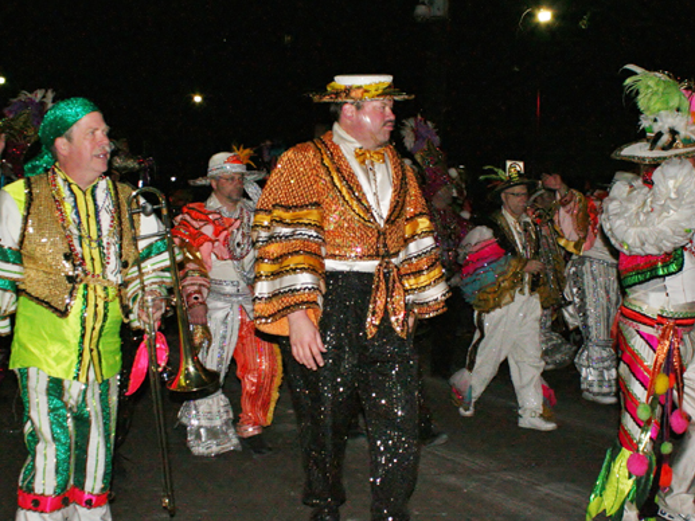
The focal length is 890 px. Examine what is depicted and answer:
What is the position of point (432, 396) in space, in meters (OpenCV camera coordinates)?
(0.79, 1.26, 8.19)

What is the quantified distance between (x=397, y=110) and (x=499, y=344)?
373 inches

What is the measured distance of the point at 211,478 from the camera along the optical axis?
5.53m

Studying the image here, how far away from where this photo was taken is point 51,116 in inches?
148

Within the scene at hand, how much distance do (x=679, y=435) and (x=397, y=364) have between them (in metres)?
1.75

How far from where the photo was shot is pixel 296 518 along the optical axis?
479 centimetres

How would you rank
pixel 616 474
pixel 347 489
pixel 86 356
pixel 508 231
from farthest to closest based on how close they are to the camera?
1. pixel 508 231
2. pixel 347 489
3. pixel 616 474
4. pixel 86 356

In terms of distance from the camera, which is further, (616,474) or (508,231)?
(508,231)

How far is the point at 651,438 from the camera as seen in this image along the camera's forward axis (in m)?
4.45

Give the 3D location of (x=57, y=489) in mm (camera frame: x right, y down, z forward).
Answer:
(-1189, 939, 3635)

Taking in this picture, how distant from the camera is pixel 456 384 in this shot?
7.27 m

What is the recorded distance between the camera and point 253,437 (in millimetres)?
6169

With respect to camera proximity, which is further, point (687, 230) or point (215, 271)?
point (215, 271)

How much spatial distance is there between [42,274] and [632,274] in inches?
116

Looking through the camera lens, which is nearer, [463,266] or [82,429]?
[82,429]

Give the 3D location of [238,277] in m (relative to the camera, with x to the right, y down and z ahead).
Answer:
(-0.75, 0.12, 6.14)

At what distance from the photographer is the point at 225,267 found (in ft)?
20.1

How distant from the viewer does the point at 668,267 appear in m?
4.51

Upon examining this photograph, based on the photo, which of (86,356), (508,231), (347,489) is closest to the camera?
(86,356)

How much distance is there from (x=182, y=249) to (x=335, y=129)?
7.04ft

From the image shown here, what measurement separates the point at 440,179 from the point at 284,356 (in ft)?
14.5

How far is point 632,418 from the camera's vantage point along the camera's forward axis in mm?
4514

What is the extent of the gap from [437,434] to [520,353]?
0.99m
